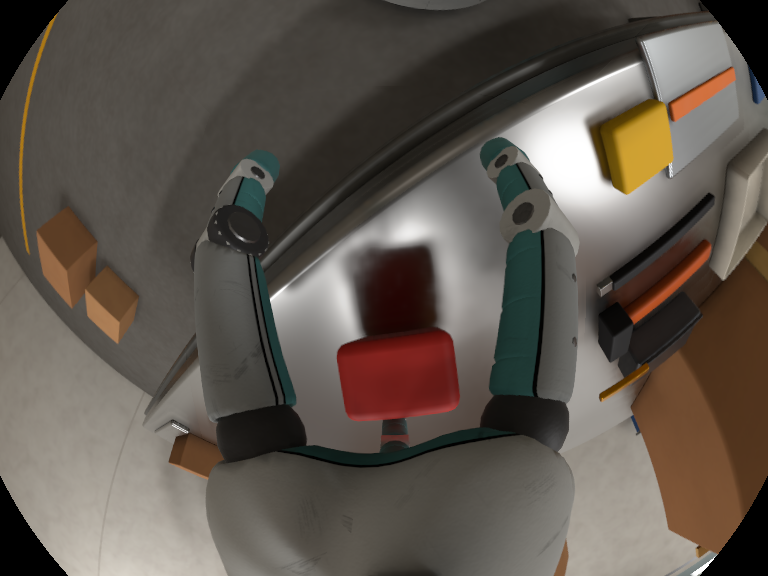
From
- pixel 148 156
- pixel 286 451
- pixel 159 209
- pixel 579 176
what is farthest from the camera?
pixel 159 209

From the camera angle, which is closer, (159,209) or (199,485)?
(159,209)

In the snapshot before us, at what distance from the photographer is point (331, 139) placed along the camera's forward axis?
0.83 meters

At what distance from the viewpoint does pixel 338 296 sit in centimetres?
18.4

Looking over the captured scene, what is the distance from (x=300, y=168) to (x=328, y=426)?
2.946 ft

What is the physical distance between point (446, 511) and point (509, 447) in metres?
0.01

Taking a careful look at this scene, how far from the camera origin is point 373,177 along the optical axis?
0.582 feet

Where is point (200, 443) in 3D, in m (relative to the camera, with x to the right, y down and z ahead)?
(-0.522, 0.443, 0.507)

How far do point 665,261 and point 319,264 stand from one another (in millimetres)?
358

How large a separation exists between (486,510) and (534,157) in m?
0.16

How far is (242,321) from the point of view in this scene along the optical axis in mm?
45

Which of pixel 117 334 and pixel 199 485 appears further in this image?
pixel 199 485

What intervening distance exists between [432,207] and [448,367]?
9.1 cm

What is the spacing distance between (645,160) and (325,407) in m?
0.41

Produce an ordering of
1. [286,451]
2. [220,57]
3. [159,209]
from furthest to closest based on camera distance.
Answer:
[159,209] > [220,57] > [286,451]

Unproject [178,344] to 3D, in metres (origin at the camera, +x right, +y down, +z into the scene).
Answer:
(-1.700, 0.467, 1.620)

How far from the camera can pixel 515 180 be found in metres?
0.07

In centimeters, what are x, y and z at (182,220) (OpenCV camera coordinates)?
(-100.5, -33.7, 97.9)

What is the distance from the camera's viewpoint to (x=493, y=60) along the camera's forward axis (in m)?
0.61

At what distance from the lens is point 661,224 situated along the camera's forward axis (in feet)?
0.45

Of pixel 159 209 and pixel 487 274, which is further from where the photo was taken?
pixel 159 209

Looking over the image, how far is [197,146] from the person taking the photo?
771 millimetres

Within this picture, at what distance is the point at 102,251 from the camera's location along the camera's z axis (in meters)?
1.02
